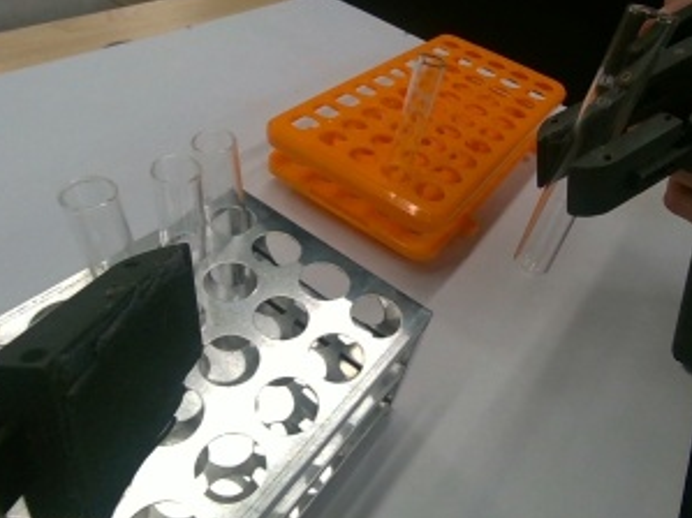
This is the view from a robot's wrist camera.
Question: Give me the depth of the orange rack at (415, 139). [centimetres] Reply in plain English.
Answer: That's 27.0 centimeters.

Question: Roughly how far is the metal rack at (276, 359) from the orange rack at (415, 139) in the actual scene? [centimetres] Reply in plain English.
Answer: Somewhere around 15.8 centimeters.

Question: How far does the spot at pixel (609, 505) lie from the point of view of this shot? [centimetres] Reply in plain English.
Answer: 21.6 centimeters from the camera.

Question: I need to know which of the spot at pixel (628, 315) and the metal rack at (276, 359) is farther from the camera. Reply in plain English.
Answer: It's the spot at pixel (628, 315).

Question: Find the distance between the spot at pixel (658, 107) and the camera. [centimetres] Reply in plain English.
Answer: It's about 18.4 centimeters away.

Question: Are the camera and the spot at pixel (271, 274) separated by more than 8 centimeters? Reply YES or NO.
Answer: YES.

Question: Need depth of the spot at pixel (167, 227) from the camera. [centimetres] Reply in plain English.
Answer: About 17.4 centimeters from the camera.

